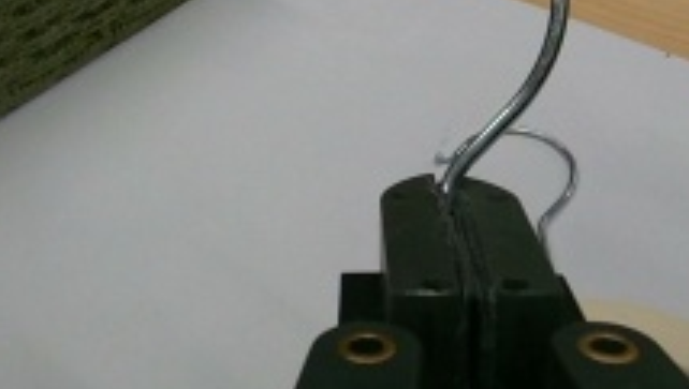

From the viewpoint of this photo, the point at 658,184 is 10 in away.
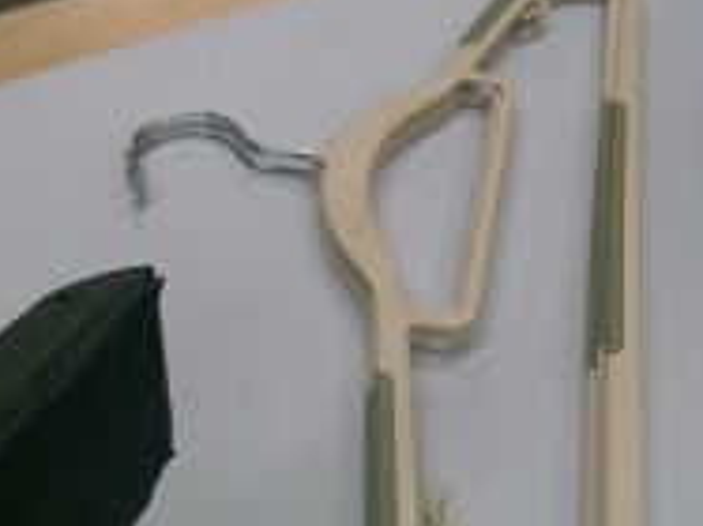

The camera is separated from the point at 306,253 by 13 in.
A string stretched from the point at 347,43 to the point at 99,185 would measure 6 in.
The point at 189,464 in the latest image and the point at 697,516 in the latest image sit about 6 in from each other.
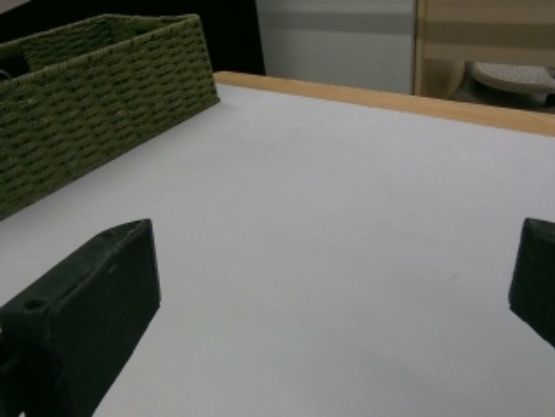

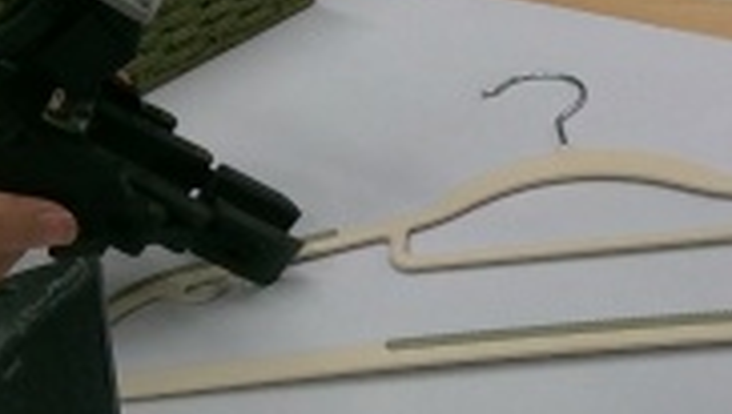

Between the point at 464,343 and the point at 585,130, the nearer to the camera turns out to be the point at 464,343.
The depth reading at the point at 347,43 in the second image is 17 in.
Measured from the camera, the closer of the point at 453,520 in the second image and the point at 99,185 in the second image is the point at 453,520 in the second image.
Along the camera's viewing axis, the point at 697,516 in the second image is 10 in out.
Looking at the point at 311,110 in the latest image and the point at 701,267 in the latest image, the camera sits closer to the point at 701,267 in the latest image.
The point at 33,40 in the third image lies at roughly 23 in from the camera.
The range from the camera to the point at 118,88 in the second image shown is 15 in.
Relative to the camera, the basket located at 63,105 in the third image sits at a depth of 17 in.
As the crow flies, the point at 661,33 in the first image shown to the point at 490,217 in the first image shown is 11 in.
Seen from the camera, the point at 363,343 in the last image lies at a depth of 12 in.
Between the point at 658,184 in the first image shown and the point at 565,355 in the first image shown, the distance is 8 in.
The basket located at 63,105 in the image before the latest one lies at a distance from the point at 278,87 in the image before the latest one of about 13 in.
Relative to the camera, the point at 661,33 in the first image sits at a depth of 13 in.
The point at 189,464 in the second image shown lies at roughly 10 in from the camera.
